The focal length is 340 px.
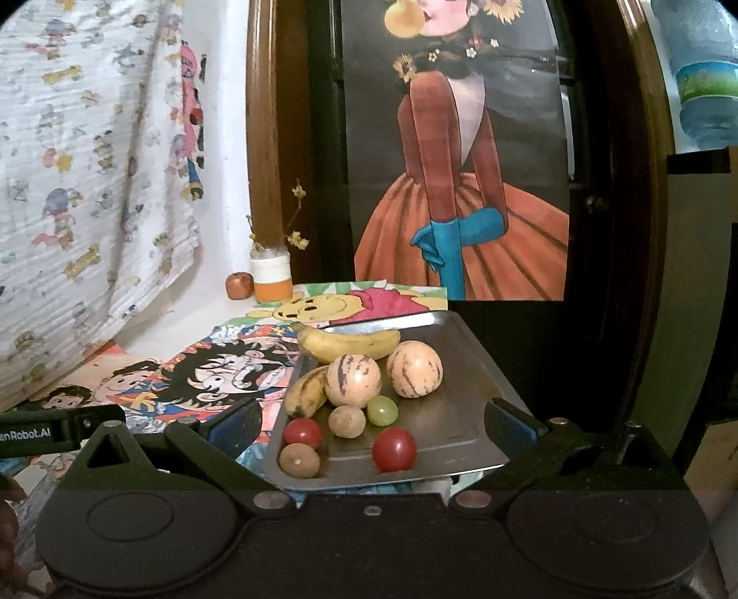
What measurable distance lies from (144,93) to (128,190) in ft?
0.607

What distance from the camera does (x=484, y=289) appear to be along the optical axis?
907mm

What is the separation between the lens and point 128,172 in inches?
16.47

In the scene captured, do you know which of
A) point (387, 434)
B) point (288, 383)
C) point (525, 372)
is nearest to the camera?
point (387, 434)

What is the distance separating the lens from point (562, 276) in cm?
85.3

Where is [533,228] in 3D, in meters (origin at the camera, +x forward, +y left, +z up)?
(0.827, -0.429, 0.239)

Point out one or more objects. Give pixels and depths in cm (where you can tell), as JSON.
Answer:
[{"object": "water bottle", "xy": [705, 78]}, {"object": "green grape", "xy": [381, 409], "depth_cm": 27.5}, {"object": "metal tray", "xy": [461, 349], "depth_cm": 38.3}]

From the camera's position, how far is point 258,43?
22.94 inches

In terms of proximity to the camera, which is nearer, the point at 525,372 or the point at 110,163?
the point at 110,163

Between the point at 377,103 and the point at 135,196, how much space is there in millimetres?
648

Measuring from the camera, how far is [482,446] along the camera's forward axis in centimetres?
23.6

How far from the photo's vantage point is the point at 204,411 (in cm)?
31.1

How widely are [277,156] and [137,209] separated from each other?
1.114 ft

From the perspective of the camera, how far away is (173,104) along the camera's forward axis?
47.8 cm

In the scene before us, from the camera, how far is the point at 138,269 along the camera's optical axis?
0.472 meters

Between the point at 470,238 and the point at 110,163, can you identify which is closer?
the point at 110,163

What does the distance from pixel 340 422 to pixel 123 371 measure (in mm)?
353

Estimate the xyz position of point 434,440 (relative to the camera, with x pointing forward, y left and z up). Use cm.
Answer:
(25.4, -4.8, -9.5)
